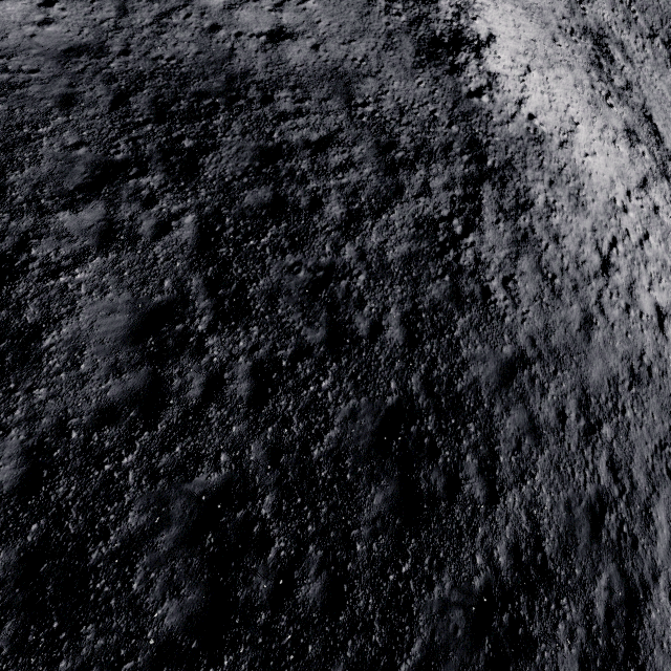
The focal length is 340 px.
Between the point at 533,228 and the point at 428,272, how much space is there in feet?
18.8

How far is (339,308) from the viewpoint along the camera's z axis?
28.6 feet

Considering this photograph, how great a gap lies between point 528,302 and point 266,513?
32.5 ft

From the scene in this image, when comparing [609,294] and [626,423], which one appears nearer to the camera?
[626,423]

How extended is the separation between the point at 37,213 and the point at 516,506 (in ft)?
42.4

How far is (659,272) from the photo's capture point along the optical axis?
1534 cm

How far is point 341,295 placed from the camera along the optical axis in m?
8.88

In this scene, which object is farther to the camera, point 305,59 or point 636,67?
point 636,67

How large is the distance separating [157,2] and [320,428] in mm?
14011

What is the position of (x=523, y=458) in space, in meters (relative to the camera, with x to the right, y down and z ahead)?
(4.79, 3.13, 8.53)

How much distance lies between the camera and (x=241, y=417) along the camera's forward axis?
7141 mm

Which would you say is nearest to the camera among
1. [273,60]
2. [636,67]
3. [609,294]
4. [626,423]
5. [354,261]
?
[354,261]

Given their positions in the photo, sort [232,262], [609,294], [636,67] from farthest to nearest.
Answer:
[636,67]
[609,294]
[232,262]

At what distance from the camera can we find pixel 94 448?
6.28 metres

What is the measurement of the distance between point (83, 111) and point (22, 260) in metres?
4.47

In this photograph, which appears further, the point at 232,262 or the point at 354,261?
the point at 354,261

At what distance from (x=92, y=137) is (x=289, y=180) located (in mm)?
5011

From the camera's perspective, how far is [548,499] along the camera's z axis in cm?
829

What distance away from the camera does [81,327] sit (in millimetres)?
6969

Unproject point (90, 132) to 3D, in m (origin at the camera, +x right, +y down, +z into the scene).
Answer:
(-6.23, -5.16, 8.53)

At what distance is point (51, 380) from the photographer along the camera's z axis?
6.50 meters

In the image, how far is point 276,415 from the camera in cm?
734

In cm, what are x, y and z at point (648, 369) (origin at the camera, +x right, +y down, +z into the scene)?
(1085, 118, 1163)
